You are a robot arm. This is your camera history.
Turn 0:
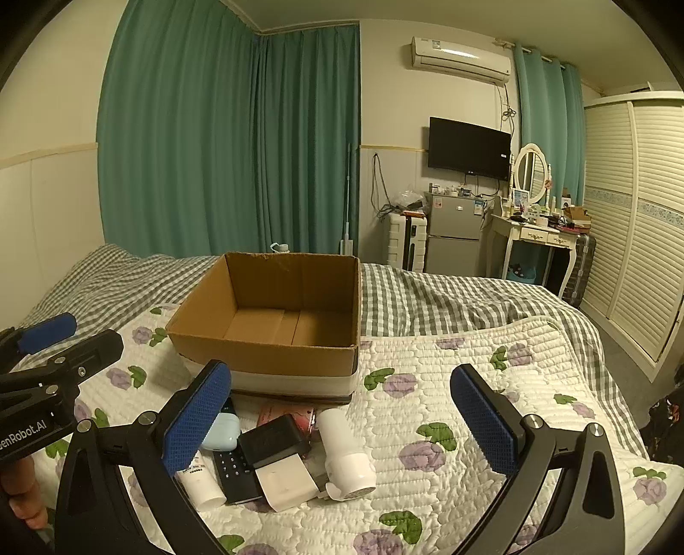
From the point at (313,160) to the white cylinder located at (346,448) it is 227 cm.
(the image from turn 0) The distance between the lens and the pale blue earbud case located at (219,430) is 24 cm.
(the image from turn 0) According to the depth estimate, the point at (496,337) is 37 cm from the camera.
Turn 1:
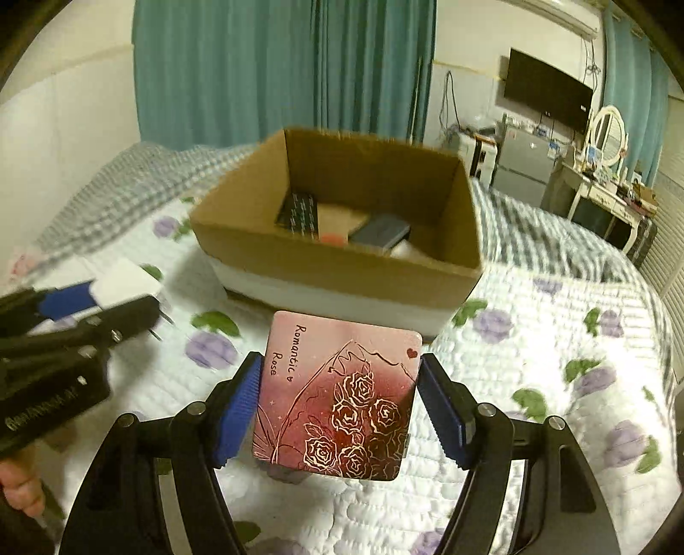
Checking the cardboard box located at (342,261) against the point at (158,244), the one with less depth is the cardboard box located at (342,261).
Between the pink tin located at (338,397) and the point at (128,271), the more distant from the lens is the point at (128,271).
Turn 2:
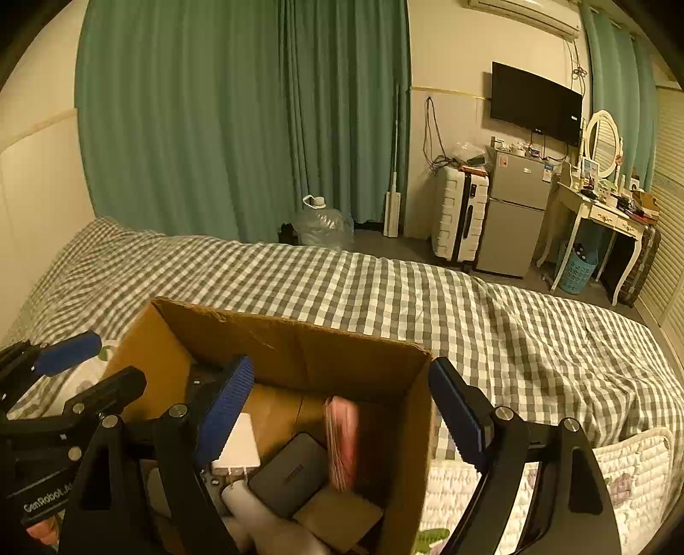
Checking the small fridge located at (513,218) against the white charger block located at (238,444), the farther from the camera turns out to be the small fridge.
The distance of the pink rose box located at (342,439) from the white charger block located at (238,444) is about 9 cm.
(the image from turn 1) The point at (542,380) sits 18 cm from the camera.
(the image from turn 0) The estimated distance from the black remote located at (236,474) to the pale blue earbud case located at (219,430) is 5 cm.
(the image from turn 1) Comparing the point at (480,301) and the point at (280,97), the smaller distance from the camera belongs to the point at (480,301).
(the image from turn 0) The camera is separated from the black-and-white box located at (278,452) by 22 cm.
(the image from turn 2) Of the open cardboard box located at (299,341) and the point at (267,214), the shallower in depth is the open cardboard box located at (299,341).
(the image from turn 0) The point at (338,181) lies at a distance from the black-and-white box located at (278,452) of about 223 cm.
